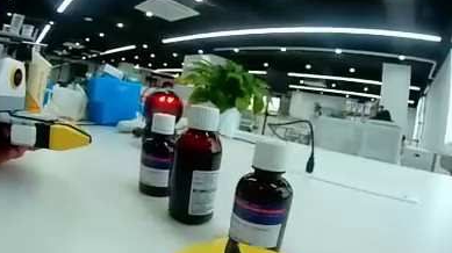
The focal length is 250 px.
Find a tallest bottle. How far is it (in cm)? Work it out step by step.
Location: (196, 165)
Endpoints: (173, 160), (220, 167)
Span in pixels = √((220 − 173)² + (167 − 160)²) = 48 px
Actual span ≈ 4.6 cm
Depth = focal length × actual span / span in pixels = 250 × 4.6 / 48 = 24.0 cm
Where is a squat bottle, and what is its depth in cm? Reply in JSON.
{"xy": [262, 195], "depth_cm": 17.6}
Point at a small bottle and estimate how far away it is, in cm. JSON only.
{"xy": [157, 157], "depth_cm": 27.4}
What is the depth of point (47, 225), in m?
0.148
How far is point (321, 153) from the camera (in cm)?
89.6
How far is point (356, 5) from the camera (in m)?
3.109
